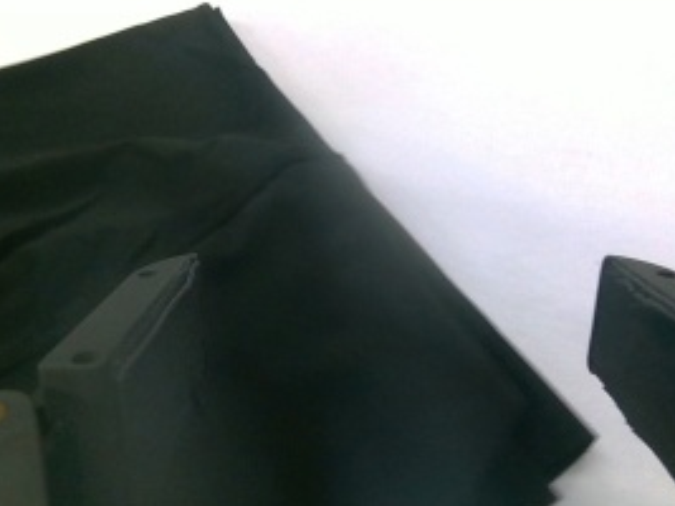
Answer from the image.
The distance of the surface at (547, 297) from the surface at (385, 183) is about 6.9 cm.
In this image, the depth of the surface at (107, 8) is roughly 28.0 cm.
Between the surface at (350, 120) and the surface at (547, 297), the one lying at greater depth is the surface at (350, 120).
The distance from the camera to the surface at (408, 198) is 19.6 cm.
Of the surface at (357, 489) and the surface at (385, 183), the shallower in depth is the surface at (357, 489).
The surface at (653, 104) is at a depth of 21.3 cm.
